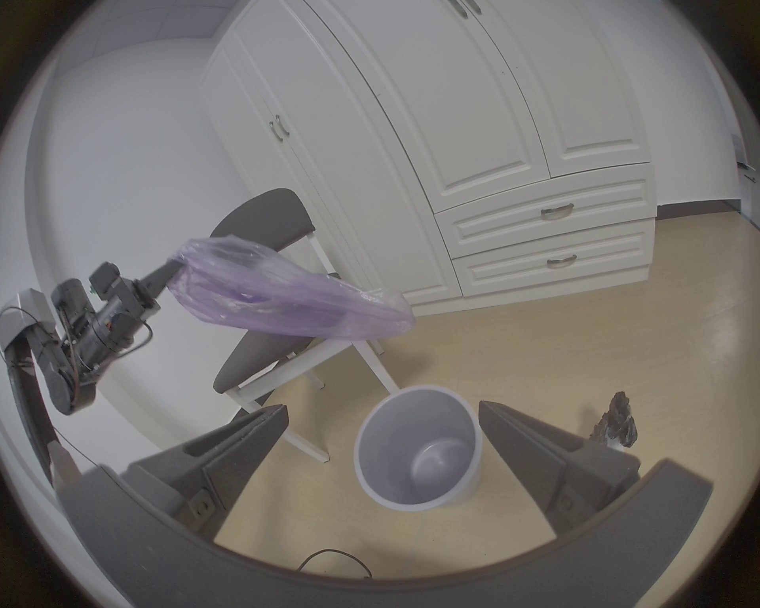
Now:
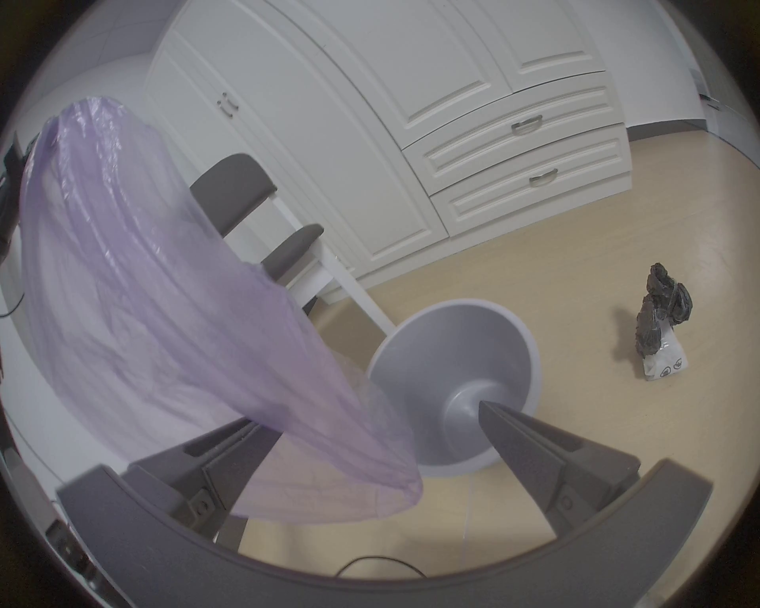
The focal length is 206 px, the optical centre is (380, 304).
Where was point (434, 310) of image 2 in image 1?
[423, 391]
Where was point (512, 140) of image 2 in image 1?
[539, 223]
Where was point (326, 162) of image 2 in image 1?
[364, 208]
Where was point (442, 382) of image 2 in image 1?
[421, 435]
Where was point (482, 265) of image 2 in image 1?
[485, 331]
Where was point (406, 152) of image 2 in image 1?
[438, 217]
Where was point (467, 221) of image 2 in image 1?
[482, 286]
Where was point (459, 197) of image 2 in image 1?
[479, 265]
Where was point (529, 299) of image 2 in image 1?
[515, 378]
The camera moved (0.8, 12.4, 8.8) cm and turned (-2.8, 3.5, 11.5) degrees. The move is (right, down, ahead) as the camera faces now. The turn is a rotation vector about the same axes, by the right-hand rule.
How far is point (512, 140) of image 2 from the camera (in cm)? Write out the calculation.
Same point in image 1: (539, 223)
Lens distortion: too large to triangulate
Estimated depth ≈ 45.4 cm
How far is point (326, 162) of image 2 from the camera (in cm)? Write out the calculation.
Same point in image 1: (364, 208)
Lens distortion: too large to triangulate
Estimated depth ≈ 63.7 cm
